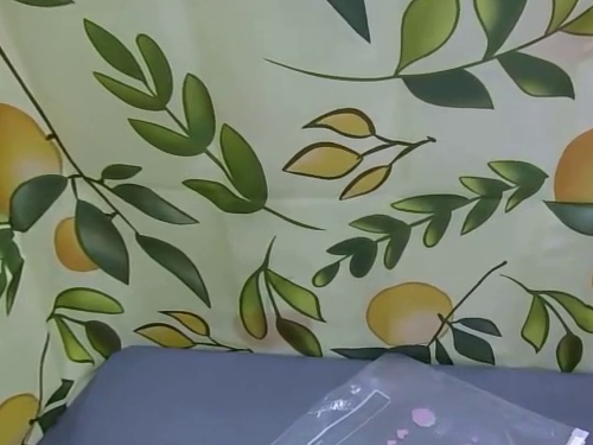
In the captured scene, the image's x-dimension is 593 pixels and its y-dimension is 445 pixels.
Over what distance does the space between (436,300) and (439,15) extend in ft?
1.205

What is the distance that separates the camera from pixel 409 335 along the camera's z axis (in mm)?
703

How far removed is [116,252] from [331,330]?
0.280 metres

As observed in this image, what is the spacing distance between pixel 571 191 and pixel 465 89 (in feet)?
0.537

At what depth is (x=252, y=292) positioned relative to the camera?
0.705 metres

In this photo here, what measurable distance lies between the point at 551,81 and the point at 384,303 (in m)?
0.354

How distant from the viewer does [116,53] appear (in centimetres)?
55.6

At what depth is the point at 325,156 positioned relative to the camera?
0.569 metres

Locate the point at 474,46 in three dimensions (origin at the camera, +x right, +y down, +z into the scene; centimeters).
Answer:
(15.7, -17.4, 47.6)

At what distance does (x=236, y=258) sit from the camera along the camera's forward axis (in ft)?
2.225

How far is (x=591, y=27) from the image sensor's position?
444mm

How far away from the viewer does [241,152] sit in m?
0.587

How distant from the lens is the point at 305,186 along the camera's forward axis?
0.596m

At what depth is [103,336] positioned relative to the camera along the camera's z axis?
778 millimetres

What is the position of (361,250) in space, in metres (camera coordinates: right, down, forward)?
(0.076, 0.036, 0.643)

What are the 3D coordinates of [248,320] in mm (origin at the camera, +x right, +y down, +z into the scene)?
(-59, 141, 736)
